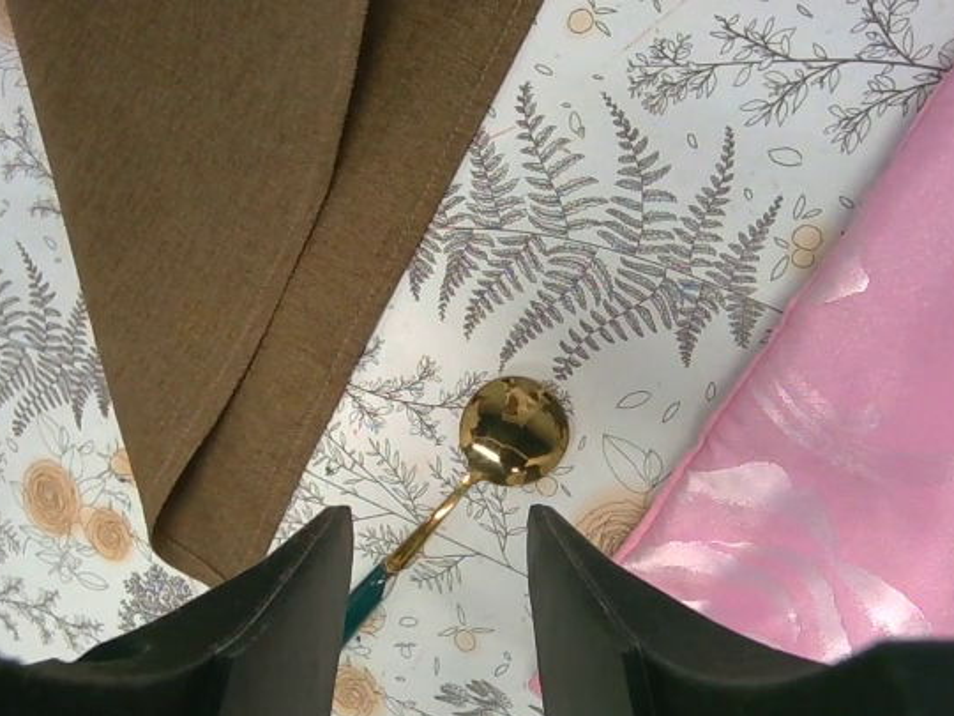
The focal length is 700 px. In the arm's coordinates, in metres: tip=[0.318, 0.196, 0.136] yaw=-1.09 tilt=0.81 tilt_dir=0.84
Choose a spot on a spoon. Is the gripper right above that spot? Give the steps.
Spoon: at (511, 425)
Going straight down, the gripper lands at: (538, 456)
Gap right in the image ≈ -0.008 m
Gap up in the image ≈ 0.011 m
Image right, in the arm's axes = (cos(yaw), sin(yaw)) = (cos(-1.09), sin(-1.09)) = (0.462, -0.887)
Image up, in the arm's axes = (-sin(yaw), cos(yaw)) = (0.887, 0.462)
Move = gap right × image right + gap up × image up = -0.008 × (0.462, -0.887) + 0.011 × (0.887, 0.462) = (0.006, 0.012) m
Target = tip + move = (0.318, 0.196) + (0.006, 0.012) = (0.324, 0.208) m
Length of the move = √(0.006² + 0.012²) = 0.013 m
Lined up (within 0.02 m)? 0.013 < 0.02, so yes
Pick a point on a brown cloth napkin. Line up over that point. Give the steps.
Brown cloth napkin: at (257, 154)
Going straight down, the gripper lands at: (538, 456)
Gap right in the image ≈ -0.125 m
Gap up in the image ≈ 0.116 m
Image right, in the arm's axes = (cos(yaw), sin(yaw)) = (cos(-1.09), sin(-1.09)) = (0.462, -0.887)
Image up, in the arm's axes = (-sin(yaw), cos(yaw)) = (0.887, 0.462)
Move = gap right × image right + gap up × image up = -0.125 × (0.462, -0.887) + 0.116 × (0.887, 0.462) = (0.045, 0.164) m
Target = tip + move = (0.318, 0.196) + (0.045, 0.164) = (0.363, 0.360) m
Length of the move = √(0.045² + 0.164²) = 0.170 m
Lined up already (within 0.02 m)? 0.170 ≥ 0.02, so no
